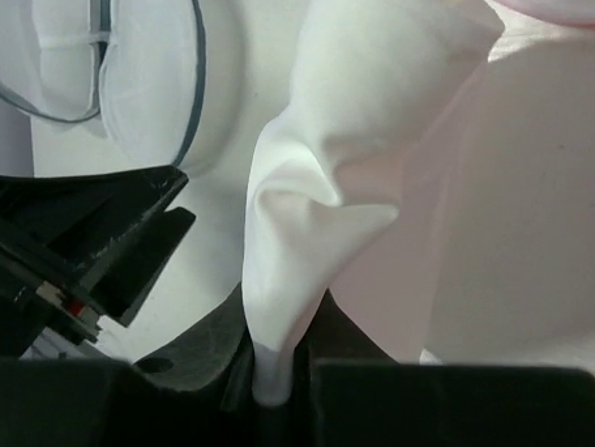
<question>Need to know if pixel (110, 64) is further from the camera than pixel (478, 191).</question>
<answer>yes</answer>
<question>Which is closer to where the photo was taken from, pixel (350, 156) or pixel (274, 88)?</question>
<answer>pixel (350, 156)</answer>
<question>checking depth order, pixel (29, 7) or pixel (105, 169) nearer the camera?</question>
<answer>pixel (29, 7)</answer>
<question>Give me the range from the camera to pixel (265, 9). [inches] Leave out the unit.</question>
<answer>12.4</answer>
